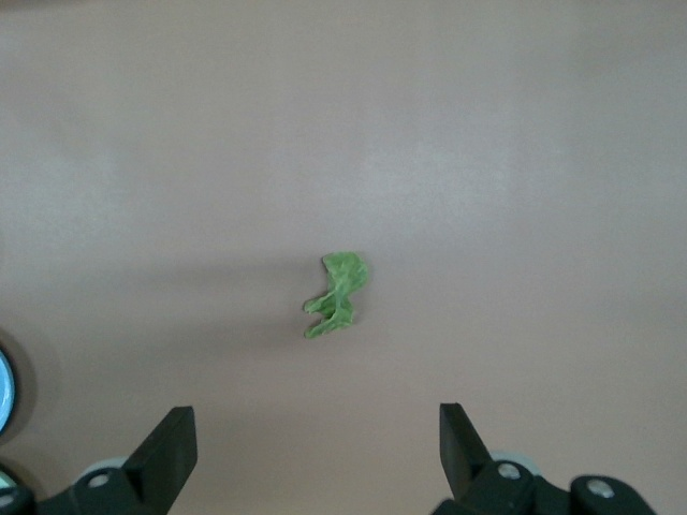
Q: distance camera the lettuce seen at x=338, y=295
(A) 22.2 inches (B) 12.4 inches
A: A
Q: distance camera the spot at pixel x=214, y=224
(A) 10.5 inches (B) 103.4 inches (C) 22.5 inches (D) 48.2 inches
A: C
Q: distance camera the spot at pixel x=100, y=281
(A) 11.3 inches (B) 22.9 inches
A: B
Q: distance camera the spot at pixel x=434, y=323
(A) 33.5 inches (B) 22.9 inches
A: B
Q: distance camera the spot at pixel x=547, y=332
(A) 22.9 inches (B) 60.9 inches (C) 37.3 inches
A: A
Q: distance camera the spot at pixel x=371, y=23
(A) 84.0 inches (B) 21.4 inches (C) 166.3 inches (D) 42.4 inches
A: B
